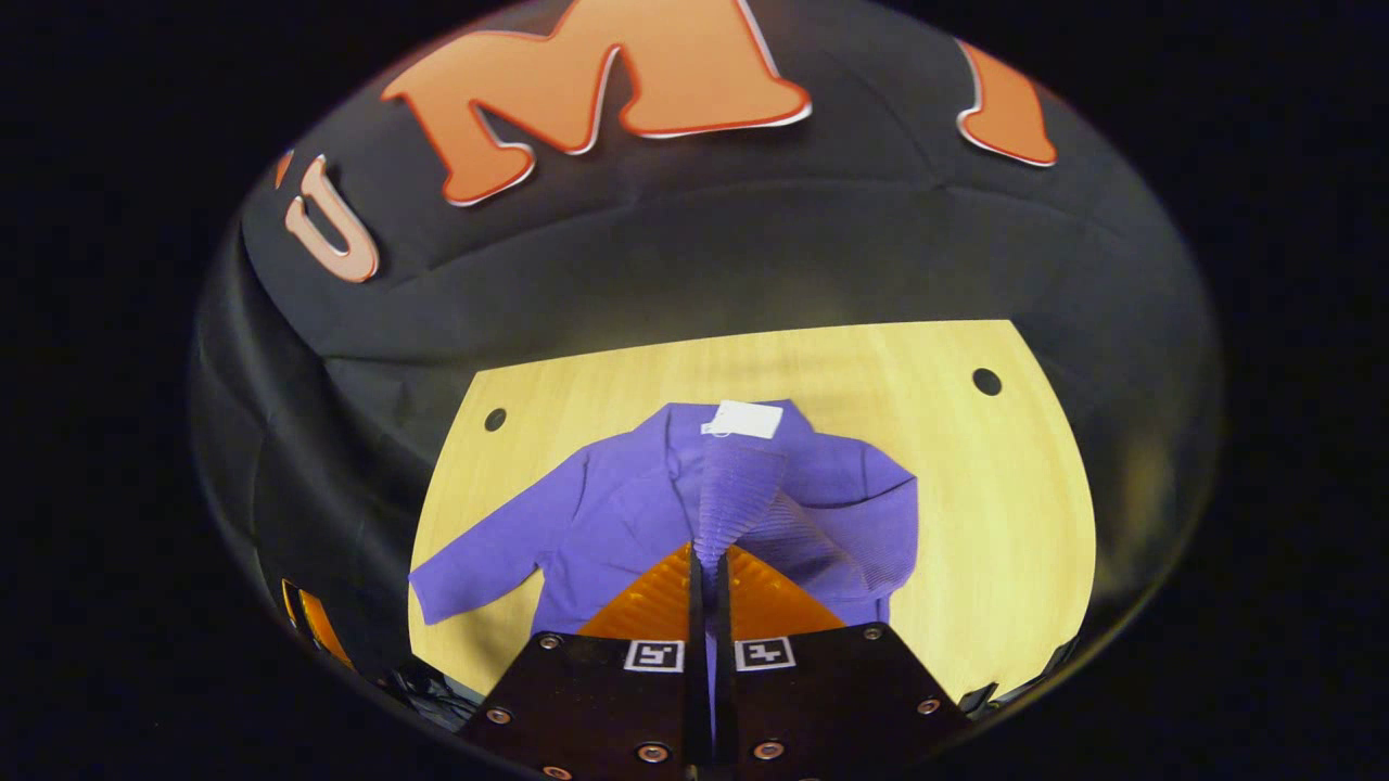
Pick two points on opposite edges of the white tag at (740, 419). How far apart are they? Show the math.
Actual size ≈ 9.2 cm
Edge pixels: (713, 417), (780, 422)
Apparent size = √((780 - 713)² + (422 - 417)²) = 67 px
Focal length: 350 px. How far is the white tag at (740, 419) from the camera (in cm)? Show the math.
Distance = focal length · actual size / apparent size = 350 · 9.2 / 67 = 48.1 cm
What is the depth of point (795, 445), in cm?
42.1
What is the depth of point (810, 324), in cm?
53.9
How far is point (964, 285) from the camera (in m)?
0.375
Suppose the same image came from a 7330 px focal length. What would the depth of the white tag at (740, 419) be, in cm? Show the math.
Distance = focal length · actual size / apparent size = 7330 · 9.2 / 67 = 1006.5 cm
